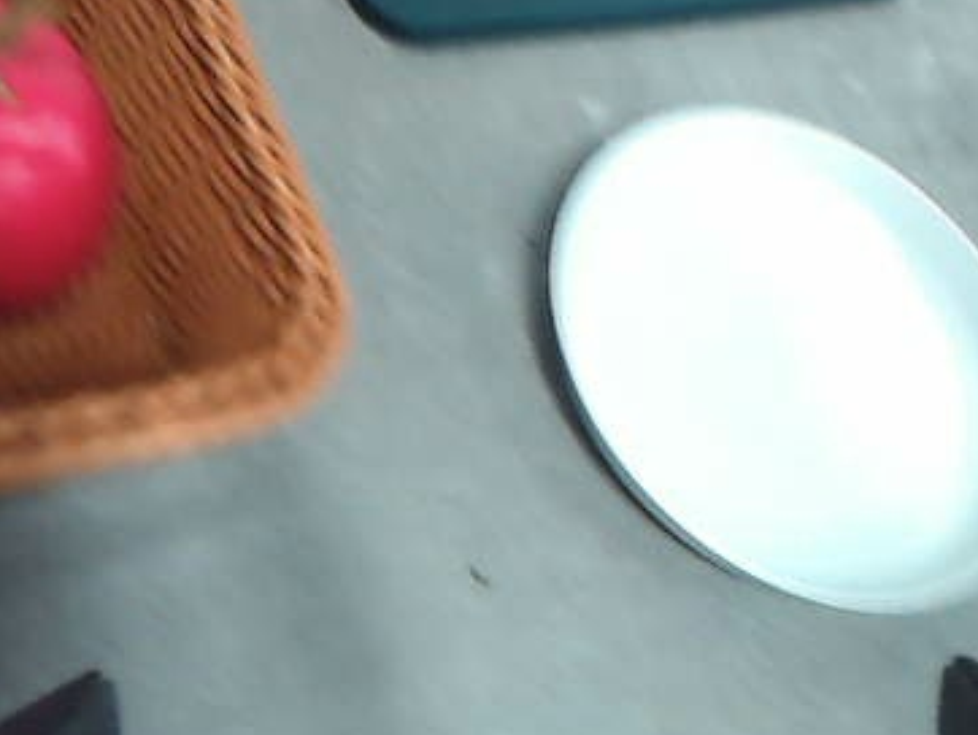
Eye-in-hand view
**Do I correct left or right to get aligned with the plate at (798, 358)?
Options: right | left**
right

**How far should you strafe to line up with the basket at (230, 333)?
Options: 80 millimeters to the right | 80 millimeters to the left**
80 millimeters to the left

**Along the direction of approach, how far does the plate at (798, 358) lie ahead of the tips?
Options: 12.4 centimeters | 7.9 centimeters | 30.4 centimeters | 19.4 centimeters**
30.4 centimeters

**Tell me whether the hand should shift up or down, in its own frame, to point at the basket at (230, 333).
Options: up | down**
down

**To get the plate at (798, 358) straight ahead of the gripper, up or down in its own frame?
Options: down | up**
down

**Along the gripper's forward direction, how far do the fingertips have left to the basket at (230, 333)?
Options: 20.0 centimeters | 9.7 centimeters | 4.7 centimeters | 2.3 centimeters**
20.0 centimeters

